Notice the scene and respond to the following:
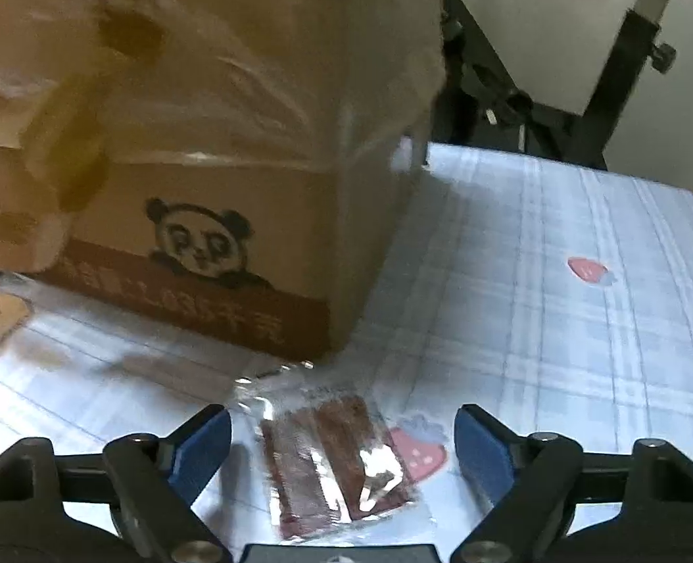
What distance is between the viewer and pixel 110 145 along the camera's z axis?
5.98 inches

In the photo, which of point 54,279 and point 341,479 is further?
point 54,279

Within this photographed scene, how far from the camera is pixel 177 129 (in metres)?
0.147

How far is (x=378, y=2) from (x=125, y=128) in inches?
3.64

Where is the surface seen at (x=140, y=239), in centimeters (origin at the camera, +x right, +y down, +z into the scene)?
(-8.3, -1.7, 18.7)

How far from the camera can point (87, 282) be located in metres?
0.219

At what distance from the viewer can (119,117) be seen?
146 millimetres

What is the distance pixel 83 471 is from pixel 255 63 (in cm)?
11.1

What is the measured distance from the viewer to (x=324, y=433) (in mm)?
171

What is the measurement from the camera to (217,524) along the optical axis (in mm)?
140

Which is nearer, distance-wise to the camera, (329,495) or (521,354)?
(329,495)

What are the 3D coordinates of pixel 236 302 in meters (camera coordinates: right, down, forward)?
(-0.043, 0.008, 0.188)

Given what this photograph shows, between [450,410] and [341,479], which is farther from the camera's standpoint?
[450,410]

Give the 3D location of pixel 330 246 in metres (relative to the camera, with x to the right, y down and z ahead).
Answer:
(-0.005, -0.012, 0.161)

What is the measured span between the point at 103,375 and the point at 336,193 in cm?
12.7

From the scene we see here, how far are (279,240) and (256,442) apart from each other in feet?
0.236

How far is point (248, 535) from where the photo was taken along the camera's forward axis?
138 millimetres

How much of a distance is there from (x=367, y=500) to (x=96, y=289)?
0.533ft

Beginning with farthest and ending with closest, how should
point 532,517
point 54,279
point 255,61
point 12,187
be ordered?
point 54,279 → point 12,187 → point 255,61 → point 532,517

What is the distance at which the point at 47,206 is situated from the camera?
15.7 centimetres

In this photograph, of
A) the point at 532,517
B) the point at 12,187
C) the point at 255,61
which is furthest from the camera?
the point at 12,187

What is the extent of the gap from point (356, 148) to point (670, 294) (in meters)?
0.210

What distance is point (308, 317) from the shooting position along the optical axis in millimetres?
181
